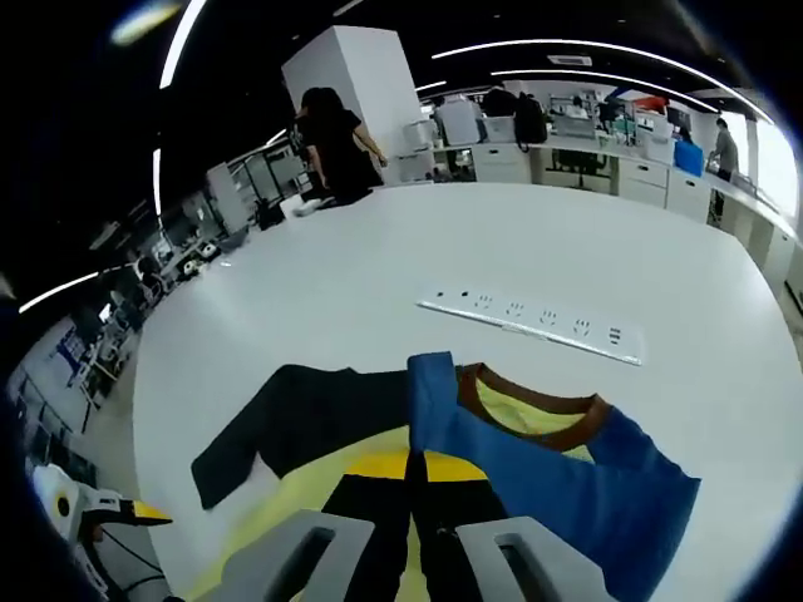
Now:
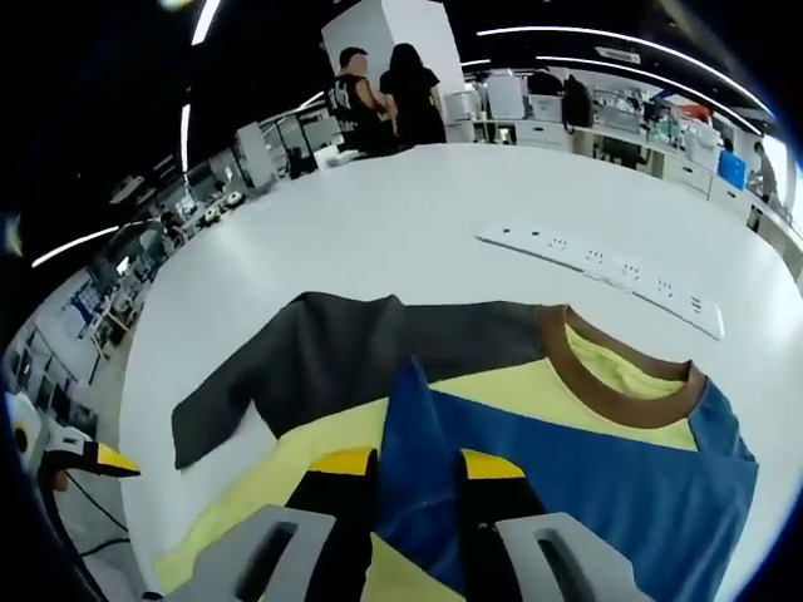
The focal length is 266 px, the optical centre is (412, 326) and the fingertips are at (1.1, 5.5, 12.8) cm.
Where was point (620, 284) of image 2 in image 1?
[536, 332]
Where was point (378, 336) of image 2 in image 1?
[343, 400]
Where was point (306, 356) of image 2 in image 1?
[294, 417]
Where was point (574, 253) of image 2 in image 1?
[496, 309]
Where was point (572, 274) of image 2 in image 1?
[493, 329]
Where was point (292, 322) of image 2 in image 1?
[280, 389]
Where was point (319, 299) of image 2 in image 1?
[297, 370]
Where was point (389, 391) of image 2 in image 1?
[355, 440]
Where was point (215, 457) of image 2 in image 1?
[233, 497]
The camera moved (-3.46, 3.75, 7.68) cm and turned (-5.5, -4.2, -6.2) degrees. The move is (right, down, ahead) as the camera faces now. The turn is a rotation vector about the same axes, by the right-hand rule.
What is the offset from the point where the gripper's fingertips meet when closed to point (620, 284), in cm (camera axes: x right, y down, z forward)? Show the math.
Match in image 1: (536, 332)
Lens distortion: too large to triangulate
Depth ≈ 19.5 cm
Right of the camera ≈ 19.9 cm
Down from the camera ≈ -4.1 cm
Offset = (right, down, depth) - fingertips = (19.9, -4.1, 19.5) - (1.1, 5.5, 12.8) = (18.8, -9.6, 6.7) cm
Between the fingers? no
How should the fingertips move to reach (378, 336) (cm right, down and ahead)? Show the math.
Match in image 1: (343, 400)
Lens distortion: too large to triangulate
Depth ≈ 20.7 cm
Right of the camera = (x - centre x) × depth / focal length = (378 - 412) × 20.7 / 266 = -2.6 cm
Down from the camera = (y - centre y) × depth / focal length = (336 - 326) × 20.7 / 266 = 0.8 cm
Offset = (right, down, depth) - fingertips = (-2.6, 0.8, 20.7) - (1.1, 5.5, 12.8) = (-3.7, -4.7, 7.9) cm
Between the fingers? no
